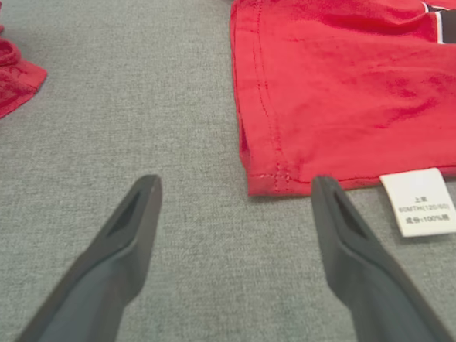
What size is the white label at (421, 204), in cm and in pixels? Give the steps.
Actual size ≈ 2.9 cm
Edge pixels: (410, 172), (433, 234)
Size in the image = √((433 - 410)² + (234 - 172)²) = 66 px
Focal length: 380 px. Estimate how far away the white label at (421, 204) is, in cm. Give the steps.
Distance = focal length · actual size / size in the image = 380 · 2.9 / 66 = 16.7 cm
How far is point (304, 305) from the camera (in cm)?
13.8
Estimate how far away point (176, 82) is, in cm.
22.4
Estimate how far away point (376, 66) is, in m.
0.220
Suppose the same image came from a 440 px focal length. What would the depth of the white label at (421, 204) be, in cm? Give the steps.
Distance = focal length · actual size / size in the image = 440 · 2.9 / 66 = 19.3 cm
